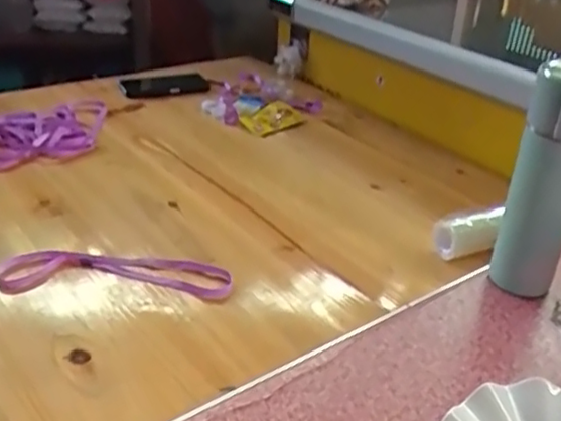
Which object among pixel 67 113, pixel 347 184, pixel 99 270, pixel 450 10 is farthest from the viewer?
pixel 450 10

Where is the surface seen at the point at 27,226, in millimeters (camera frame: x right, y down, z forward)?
(-327, 20, 844)

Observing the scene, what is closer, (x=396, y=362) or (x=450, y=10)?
(x=396, y=362)

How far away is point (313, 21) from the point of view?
116.0 centimetres

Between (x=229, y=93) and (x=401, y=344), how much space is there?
0.633 metres

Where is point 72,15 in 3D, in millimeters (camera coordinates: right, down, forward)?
(-674, -630, 2104)

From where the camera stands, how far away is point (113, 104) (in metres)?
1.095

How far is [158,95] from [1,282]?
1.728 feet

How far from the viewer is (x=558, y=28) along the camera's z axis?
1996 millimetres

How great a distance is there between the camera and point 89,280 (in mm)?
718

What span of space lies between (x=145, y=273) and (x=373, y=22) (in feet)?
2.329

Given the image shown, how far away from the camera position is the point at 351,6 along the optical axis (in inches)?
45.70

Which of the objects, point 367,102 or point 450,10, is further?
point 450,10

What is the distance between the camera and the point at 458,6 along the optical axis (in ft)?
5.957

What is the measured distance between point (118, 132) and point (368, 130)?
405 millimetres

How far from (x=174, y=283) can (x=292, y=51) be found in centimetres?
61.9

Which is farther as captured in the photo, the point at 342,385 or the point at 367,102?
the point at 367,102

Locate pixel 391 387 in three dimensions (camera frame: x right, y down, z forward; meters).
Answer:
(0.096, 0.154, 0.560)

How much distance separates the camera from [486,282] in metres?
0.694

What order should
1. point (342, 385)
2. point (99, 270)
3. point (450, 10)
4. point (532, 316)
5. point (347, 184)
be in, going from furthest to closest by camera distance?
point (450, 10), point (347, 184), point (99, 270), point (532, 316), point (342, 385)

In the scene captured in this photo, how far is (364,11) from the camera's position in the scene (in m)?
1.181

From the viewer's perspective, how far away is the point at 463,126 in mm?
1179

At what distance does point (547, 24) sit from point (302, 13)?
1201 millimetres
